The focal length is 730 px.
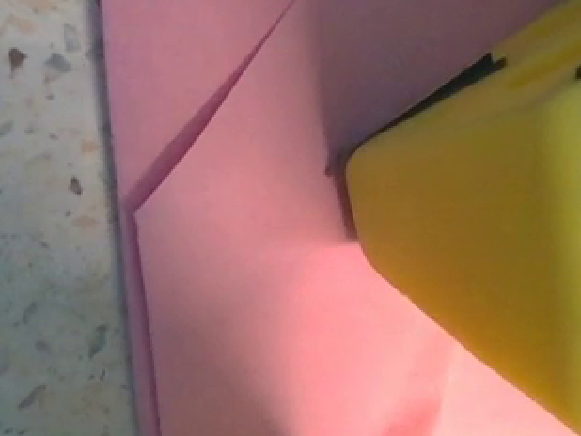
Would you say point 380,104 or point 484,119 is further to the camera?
point 380,104

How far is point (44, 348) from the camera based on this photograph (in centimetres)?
7.9

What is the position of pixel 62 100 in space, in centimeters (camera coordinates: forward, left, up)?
(7.7, 2.4, 1.2)

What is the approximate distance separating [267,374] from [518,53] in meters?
0.048

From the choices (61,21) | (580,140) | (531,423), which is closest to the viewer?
(580,140)

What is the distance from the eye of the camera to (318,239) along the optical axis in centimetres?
9.2

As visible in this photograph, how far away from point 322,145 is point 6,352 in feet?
0.142

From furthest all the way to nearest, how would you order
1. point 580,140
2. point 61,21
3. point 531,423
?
point 531,423 → point 61,21 → point 580,140

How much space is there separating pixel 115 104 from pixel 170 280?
2.1 centimetres

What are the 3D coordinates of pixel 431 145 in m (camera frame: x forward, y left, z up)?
(0.071, -0.014, 0.007)

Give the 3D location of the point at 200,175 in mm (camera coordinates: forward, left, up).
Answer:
(84, 10, 5)

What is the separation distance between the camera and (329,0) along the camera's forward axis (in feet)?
0.292

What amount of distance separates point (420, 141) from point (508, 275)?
1.6cm

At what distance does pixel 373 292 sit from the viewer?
9.6 cm

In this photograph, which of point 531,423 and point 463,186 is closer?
point 463,186

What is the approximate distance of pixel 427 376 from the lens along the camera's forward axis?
0.333 feet

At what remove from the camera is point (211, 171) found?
85 millimetres

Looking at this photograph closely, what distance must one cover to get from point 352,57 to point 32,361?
5.2cm

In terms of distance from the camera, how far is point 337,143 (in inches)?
3.60

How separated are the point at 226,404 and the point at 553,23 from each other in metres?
0.060

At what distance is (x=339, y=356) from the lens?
0.312 ft

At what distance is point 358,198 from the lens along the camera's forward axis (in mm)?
87

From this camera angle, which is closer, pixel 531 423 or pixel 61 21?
pixel 61 21
